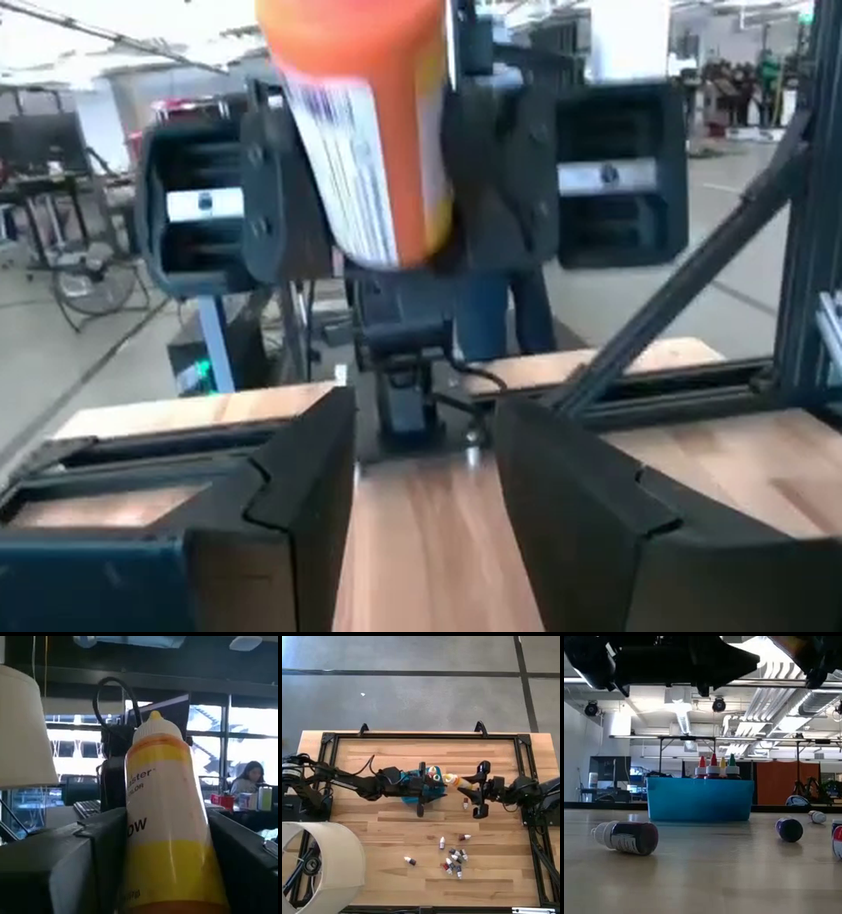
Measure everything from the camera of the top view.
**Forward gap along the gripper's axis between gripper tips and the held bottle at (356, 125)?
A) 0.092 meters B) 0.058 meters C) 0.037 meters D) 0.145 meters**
C

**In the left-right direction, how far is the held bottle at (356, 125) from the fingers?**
Left: 0.016 meters

